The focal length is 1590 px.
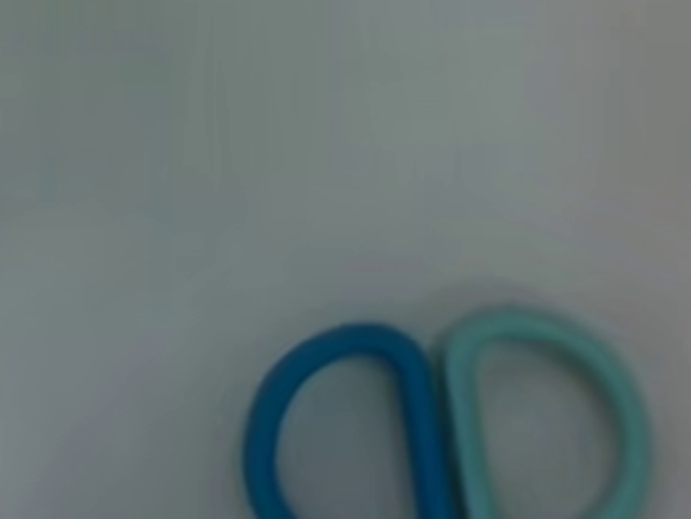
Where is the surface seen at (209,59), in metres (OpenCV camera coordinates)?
(-0.019, -0.028, 0.221)

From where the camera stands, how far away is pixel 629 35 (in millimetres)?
227

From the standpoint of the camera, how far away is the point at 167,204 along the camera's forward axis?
219 millimetres

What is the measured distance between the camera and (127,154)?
8.62 inches

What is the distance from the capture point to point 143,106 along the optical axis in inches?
8.65

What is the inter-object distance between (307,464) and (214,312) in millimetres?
24

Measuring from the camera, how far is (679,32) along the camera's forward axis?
0.23 metres

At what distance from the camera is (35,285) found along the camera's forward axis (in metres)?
0.22

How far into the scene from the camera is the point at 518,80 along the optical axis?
8.85 inches

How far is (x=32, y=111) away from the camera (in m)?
0.22

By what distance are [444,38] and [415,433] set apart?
55 millimetres

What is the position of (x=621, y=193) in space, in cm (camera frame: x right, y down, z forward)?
(3.8, -0.9, 22.4)

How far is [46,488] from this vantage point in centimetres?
21.4

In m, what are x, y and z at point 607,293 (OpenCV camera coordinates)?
(0.035, 0.004, 0.223)

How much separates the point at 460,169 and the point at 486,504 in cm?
4.5

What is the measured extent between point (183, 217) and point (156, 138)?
12 mm

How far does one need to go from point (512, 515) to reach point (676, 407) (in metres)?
0.03

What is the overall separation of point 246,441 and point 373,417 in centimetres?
1.8
